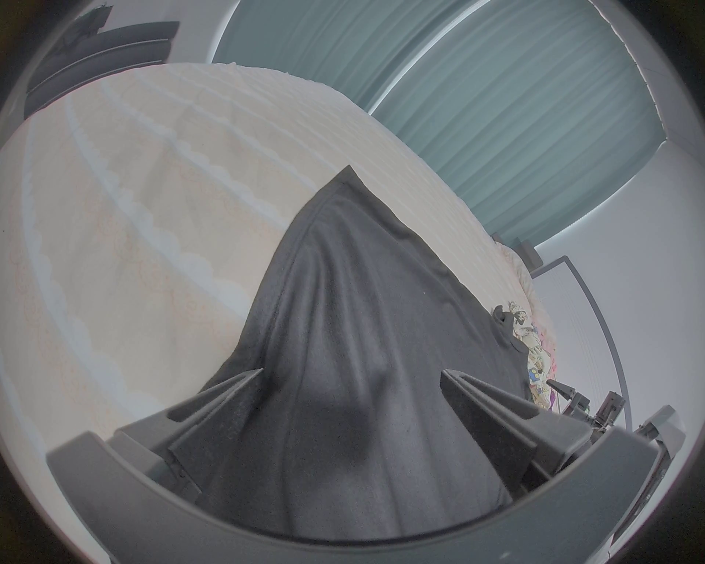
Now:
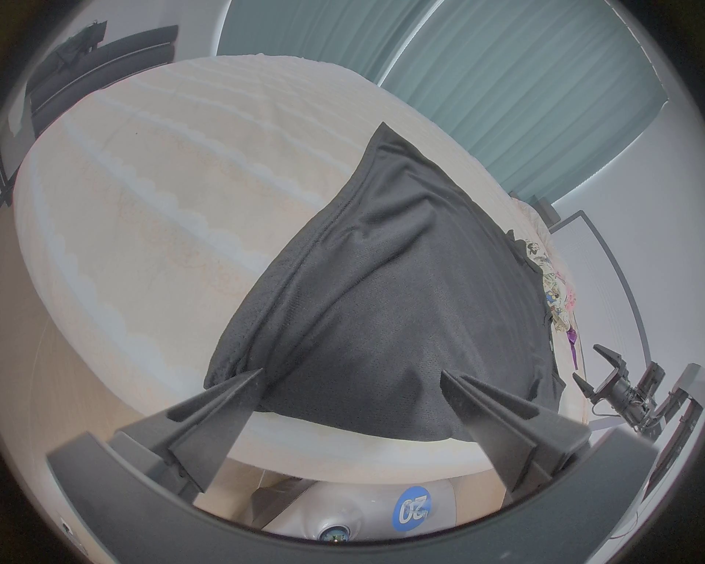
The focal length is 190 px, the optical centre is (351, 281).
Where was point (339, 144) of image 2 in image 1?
[241, 225]
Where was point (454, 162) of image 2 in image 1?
[440, 212]
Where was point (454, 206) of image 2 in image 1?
[432, 310]
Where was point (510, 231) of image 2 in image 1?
[497, 309]
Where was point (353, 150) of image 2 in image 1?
[267, 235]
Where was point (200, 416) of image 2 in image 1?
on the gripper
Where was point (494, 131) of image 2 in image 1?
[484, 171]
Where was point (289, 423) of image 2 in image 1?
out of view
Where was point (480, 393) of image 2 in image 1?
on the gripper
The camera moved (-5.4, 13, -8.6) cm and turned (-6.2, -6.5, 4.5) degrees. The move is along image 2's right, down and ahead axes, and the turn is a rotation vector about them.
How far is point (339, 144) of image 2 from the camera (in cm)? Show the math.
Same point in image 1: (241, 225)
Lens distortion: too large to triangulate
Estimated depth ~ 21.6 cm
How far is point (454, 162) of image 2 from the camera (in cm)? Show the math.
Same point in image 1: (440, 212)
Lens distortion: too large to triangulate
Estimated depth ~ 51.2 cm
